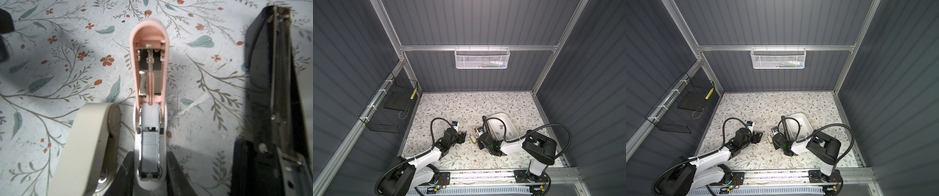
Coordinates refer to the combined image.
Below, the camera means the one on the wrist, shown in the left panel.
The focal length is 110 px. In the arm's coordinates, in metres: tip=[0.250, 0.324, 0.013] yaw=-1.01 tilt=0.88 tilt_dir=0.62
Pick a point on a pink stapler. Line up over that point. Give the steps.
Pink stapler: at (147, 32)
Where the gripper would land: (149, 157)
Error right in the picture ≈ 0.003 m
Error up in the picture ≈ 0.062 m
Picture right, in the arm's axes = (cos(yaw), sin(yaw)) = (cos(-1.01), sin(-1.01)) = (0.532, -0.847)
Picture up, in the arm's axes = (-sin(yaw), cos(yaw)) = (0.847, 0.532)
Move = error right × picture right + error up × picture up = 0.003 × (0.532, -0.847) + 0.062 × (0.847, 0.532) = (0.054, 0.030) m
Goal = tip + move = (0.250, 0.324) + (0.054, 0.030) = (0.304, 0.354) m
Length of the move = √(0.054² + 0.030²) = 0.062 m
Lined up before moving (within 0.02 m)? 0.062 ≥ 0.02, so no
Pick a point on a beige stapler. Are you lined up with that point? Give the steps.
Beige stapler: at (94, 136)
Where the gripper would land: (149, 157)
Error right in the picture ≈ -0.035 m
Error up in the picture ≈ 0.015 m
Picture right, in the arm's axes = (cos(yaw), sin(yaw)) = (cos(-1.01), sin(-1.01)) = (0.532, -0.847)
Picture up, in the arm's axes = (-sin(yaw), cos(yaw)) = (0.847, 0.532)
Move = error right × picture right + error up × picture up = -0.035 × (0.532, -0.847) + 0.015 × (0.847, 0.532) = (-0.006, 0.038) m
Goal = tip + move = (0.250, 0.324) + (-0.006, 0.038) = (0.244, 0.362) m
Length of the move = √((-0.006)² + 0.038²) = 0.038 m
Lined up (within 0.02 m)? 0.038 ≥ 0.02, so no
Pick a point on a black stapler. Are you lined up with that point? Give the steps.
Black stapler: at (274, 84)
Where the gripper would land: (149, 157)
Error right in the picture ≈ 0.102 m
Error up in the picture ≈ 0.050 m
Picture right, in the arm's axes = (cos(yaw), sin(yaw)) = (cos(-1.01), sin(-1.01)) = (0.532, -0.847)
Picture up, in the arm's axes = (-sin(yaw), cos(yaw)) = (0.847, 0.532)
Move = error right × picture right + error up × picture up = 0.102 × (0.532, -0.847) + 0.050 × (0.847, 0.532) = (0.097, -0.060) m
Goal = tip + move = (0.250, 0.324) + (0.097, -0.060) = (0.347, 0.264) m
Length of the move = √(0.097² + (-0.060)²) = 0.114 m
Lined up (within 0.02 m)? 0.114 ≥ 0.02, so no
